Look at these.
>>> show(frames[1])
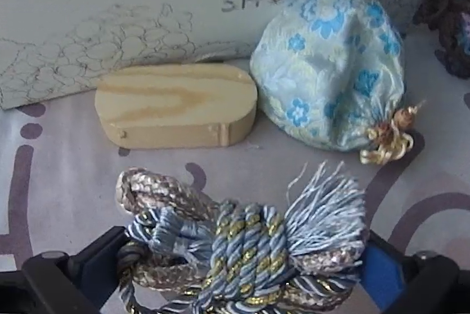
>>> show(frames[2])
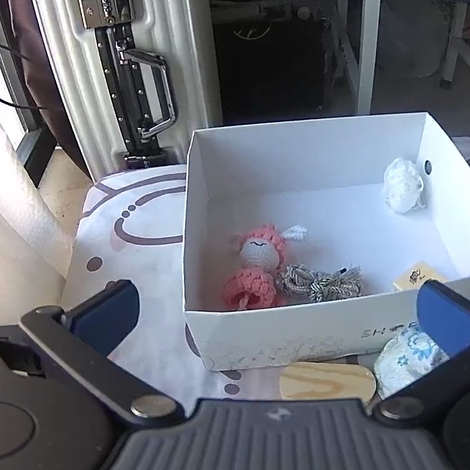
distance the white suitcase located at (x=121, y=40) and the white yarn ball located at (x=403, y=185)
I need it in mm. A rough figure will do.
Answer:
422
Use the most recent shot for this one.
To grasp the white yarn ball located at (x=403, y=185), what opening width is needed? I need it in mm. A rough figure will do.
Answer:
56
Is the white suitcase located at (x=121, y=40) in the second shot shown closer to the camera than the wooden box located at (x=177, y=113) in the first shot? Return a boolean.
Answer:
False
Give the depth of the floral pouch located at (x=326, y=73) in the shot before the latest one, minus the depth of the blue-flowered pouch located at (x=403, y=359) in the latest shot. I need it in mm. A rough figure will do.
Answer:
-130
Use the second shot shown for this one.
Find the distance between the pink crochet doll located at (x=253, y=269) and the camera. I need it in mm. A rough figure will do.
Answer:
444
